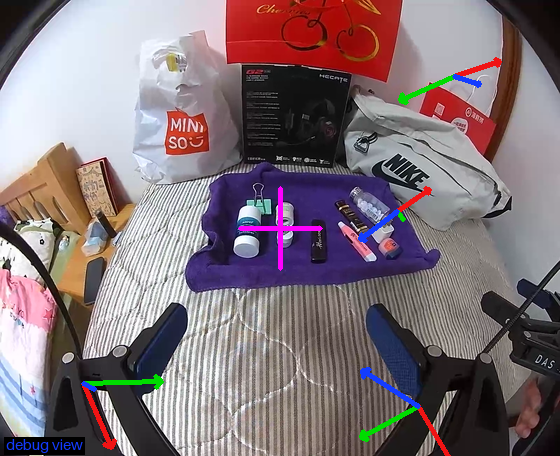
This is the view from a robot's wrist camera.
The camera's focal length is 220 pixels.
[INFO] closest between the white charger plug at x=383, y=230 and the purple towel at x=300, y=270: The purple towel.
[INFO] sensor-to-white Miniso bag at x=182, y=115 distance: 29.6 centimeters.
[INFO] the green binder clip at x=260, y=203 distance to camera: 35.9 centimeters.
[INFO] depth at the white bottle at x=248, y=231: 29.8 centimeters.
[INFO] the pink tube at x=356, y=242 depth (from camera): 32.2 centimeters.
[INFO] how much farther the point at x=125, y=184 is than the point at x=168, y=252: 27.7 centimeters.
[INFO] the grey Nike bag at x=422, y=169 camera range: 33.0 centimeters.
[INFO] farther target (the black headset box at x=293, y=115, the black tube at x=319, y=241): The black headset box.
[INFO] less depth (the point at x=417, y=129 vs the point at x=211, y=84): The point at x=211, y=84.
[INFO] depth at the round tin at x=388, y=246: 30.9 centimeters.
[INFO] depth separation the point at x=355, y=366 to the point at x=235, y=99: 14.7 centimeters.
